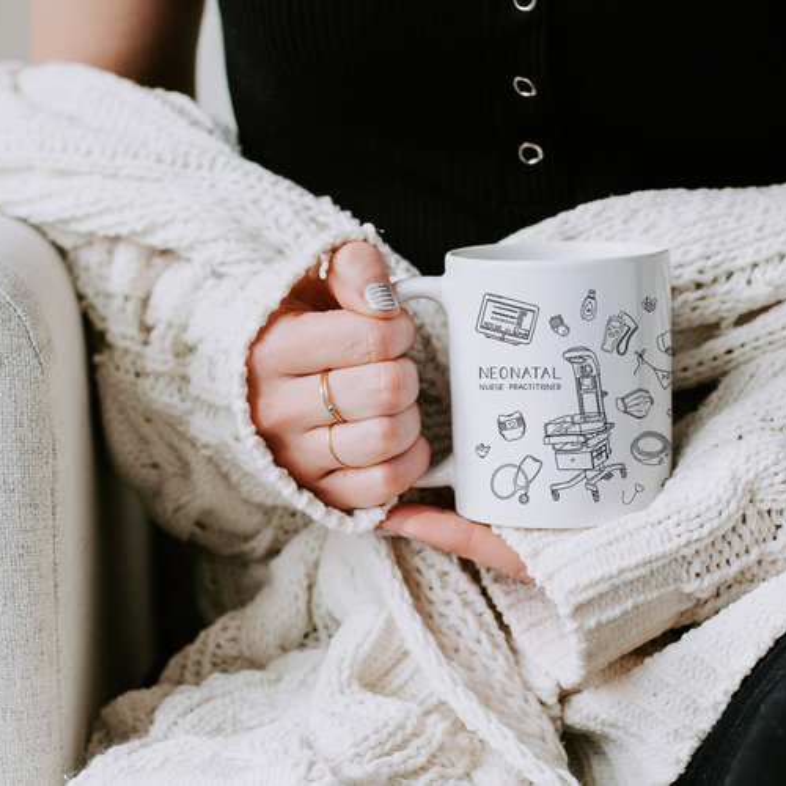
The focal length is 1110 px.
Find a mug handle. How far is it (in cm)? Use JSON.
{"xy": [431, 294], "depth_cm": 38.9}
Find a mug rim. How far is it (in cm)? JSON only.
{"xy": [555, 252], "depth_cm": 42.1}
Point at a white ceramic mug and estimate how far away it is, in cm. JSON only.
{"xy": [555, 381], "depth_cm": 36.5}
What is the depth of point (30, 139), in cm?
44.8
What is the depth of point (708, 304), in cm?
42.6
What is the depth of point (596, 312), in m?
0.361
